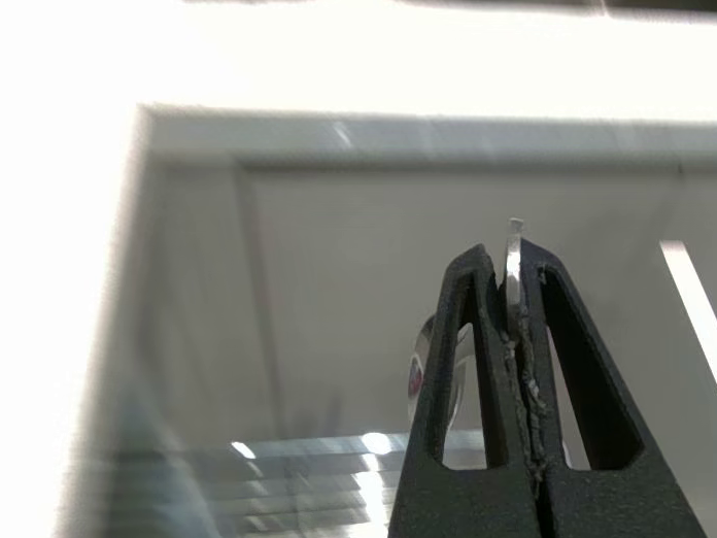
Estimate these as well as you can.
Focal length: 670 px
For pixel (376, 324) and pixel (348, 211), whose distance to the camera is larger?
pixel (376, 324)

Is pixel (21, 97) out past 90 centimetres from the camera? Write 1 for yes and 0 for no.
0

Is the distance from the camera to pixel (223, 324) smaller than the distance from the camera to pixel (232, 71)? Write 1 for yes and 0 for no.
0

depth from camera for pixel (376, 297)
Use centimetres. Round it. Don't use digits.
fifty-six centimetres

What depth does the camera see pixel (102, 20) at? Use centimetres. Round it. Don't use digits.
forty-eight centimetres

